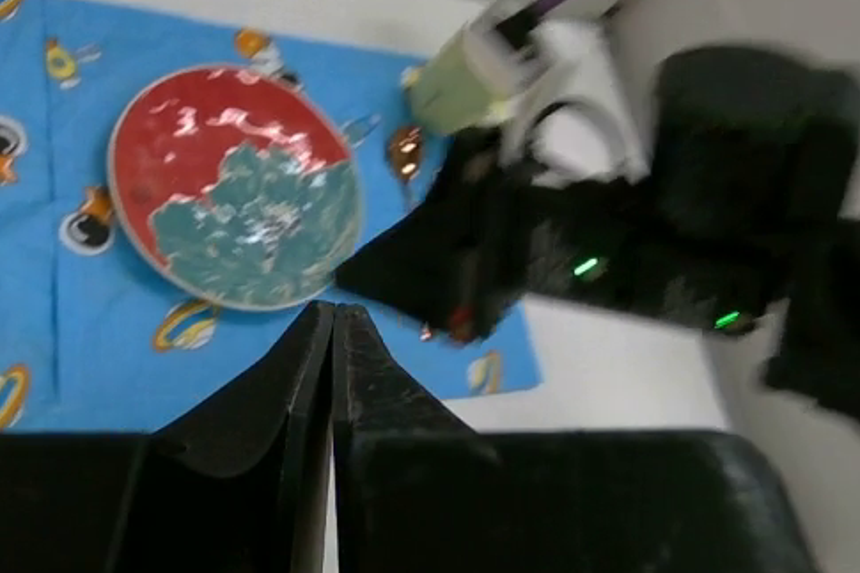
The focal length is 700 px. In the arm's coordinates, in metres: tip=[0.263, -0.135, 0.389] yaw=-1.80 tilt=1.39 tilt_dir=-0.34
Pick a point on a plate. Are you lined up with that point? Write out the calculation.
Plate: pixel (234, 176)
Spot straight below the gripper: (60, 495)
Offset right in the image ≈ 0.090 m
Offset up in the image ≈ 0.254 m
Image right, in the arm's axes = (cos(yaw), sin(yaw)) = (cos(-1.80), sin(-1.80)) = (-0.227, -0.974)
Image up, in the arm's axes = (-sin(yaw), cos(yaw)) = (0.974, -0.227)
Move = offset right * image right + offset up * image up = 0.090 * (-0.227, -0.974) + 0.254 * (0.974, -0.227) = (0.227, -0.145) m
Target = tip + move = (0.263, -0.135) + (0.227, -0.145) = (0.490, -0.280) m
Length of the move = sqrt(0.227^2 + (-0.145)^2) = 0.269 m
Lined up (within 0.02 m)? 0.269 >= 0.02, so no
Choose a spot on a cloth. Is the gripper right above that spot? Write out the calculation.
Cloth: pixel (2, 307)
Spot straight below the gripper: (60, 495)
Offset right in the image ≈ -0.057 m
Offset up in the image ≈ 0.114 m
Image right, in the arm's axes = (cos(yaw), sin(yaw)) = (cos(-1.80), sin(-1.80)) = (-0.227, -0.974)
Image up, in the arm's axes = (-sin(yaw), cos(yaw)) = (0.974, -0.227)
Move = offset right * image right + offset up * image up = -0.057 * (-0.227, -0.974) + 0.114 * (0.974, -0.227) = (0.124, 0.030) m
Target = tip + move = (0.263, -0.135) + (0.124, 0.030) = (0.387, -0.105) m
Length of the move = sqrt(0.124^2 + 0.030^2) = 0.128 m
Lined up (within 0.02 m)? 0.128 >= 0.02, so no
